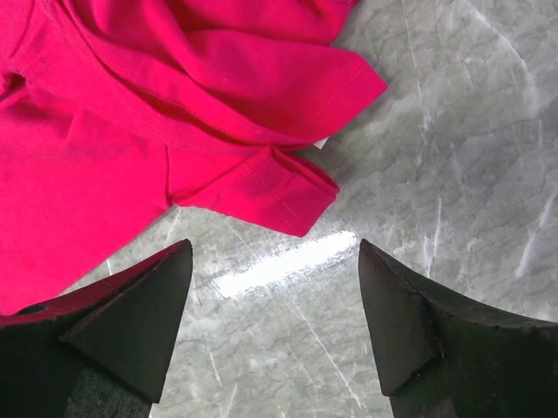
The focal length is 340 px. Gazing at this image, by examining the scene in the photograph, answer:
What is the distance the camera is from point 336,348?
22.2 centimetres

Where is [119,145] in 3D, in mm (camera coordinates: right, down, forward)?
(-100, -37, 205)

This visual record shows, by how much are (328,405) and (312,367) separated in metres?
0.031

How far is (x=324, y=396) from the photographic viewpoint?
0.775 ft

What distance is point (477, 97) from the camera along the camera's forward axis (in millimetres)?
161

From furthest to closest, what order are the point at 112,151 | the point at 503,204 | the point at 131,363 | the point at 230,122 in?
the point at 112,151
the point at 503,204
the point at 230,122
the point at 131,363

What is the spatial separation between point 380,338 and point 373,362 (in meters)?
0.121

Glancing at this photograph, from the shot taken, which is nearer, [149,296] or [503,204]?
[149,296]

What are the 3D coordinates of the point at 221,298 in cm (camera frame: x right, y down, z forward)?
(-4.5, 6.4, 23.9)

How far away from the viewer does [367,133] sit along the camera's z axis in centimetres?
18.0

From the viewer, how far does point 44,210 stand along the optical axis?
0.843 ft

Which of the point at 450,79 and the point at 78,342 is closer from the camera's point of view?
the point at 78,342

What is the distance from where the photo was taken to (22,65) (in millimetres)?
177

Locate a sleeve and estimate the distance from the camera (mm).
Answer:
(262,186), 172 mm

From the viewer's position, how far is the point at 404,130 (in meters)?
0.174

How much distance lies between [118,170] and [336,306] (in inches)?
6.41

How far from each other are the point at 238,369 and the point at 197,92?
0.202m

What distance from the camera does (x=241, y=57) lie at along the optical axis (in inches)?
5.73
